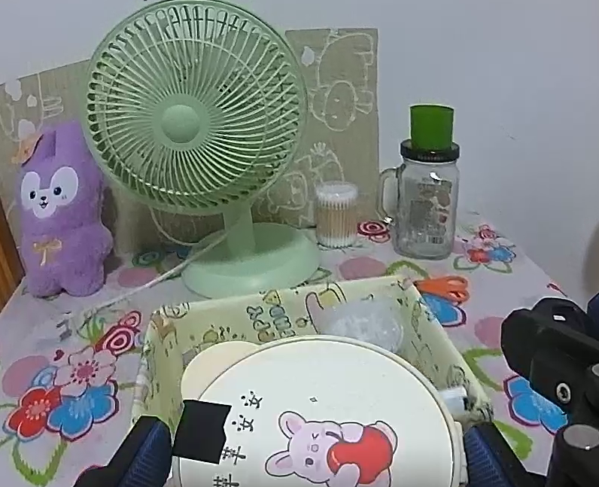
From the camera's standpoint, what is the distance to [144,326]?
1.579 ft

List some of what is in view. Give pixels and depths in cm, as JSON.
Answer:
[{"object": "round cream box", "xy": [317, 464], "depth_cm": 10.2}, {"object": "yellow fabric basket", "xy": [268, 314], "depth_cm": 33.9}]

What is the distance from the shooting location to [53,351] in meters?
0.45

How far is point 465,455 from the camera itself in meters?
0.10

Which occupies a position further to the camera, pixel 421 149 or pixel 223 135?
pixel 421 149

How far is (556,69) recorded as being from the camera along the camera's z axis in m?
0.63

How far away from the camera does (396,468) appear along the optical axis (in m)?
0.10

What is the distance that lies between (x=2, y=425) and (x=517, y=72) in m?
0.80

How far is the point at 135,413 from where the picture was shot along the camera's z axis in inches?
9.12

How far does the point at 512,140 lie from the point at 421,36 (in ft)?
0.73

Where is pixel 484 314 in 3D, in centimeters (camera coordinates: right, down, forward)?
(19.4, 7.1, 45.4)

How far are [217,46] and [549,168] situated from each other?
59.7 cm

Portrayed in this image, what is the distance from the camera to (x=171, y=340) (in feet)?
1.07

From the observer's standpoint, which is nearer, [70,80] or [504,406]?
[504,406]

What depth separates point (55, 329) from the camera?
1.593ft

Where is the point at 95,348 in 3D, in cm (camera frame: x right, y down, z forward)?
(-21.7, 10.7, 44.9)

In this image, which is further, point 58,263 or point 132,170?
point 58,263

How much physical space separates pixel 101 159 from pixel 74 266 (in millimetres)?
172
